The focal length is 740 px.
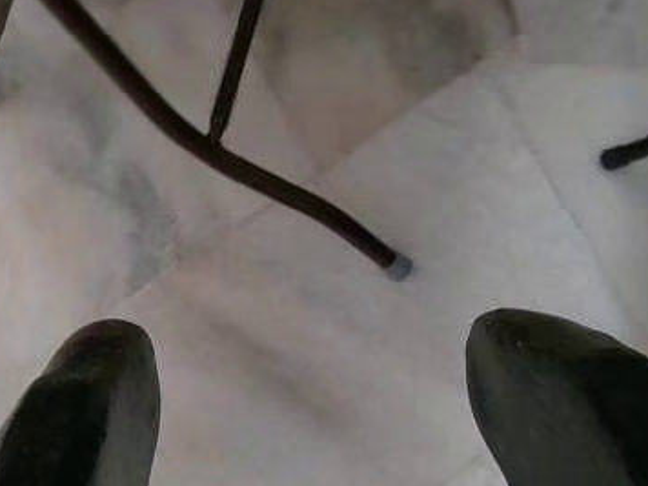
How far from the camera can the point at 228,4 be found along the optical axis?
882 mm

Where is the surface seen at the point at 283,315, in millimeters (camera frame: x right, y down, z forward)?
(-42, 74, 730)

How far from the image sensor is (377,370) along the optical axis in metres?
0.72

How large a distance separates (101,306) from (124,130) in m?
0.21

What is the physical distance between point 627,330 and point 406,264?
227mm

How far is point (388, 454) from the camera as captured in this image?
68.7 cm

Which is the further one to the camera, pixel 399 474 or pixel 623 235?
pixel 623 235

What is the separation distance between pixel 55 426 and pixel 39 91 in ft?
2.71

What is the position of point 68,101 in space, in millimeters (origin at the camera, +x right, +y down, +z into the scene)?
(-288, -159, 810)

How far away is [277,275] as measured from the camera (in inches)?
29.38

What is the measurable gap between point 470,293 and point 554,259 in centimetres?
9.9

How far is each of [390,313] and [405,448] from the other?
0.434 ft

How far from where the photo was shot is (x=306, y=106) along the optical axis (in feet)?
2.75

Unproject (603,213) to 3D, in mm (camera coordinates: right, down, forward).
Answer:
(293, -28, 819)

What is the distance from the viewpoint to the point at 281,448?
68.0cm

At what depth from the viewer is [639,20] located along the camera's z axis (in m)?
0.93

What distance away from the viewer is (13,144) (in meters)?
0.78

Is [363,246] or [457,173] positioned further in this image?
[457,173]

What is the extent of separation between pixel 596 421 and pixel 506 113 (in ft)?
2.70

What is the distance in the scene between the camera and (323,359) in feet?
2.35
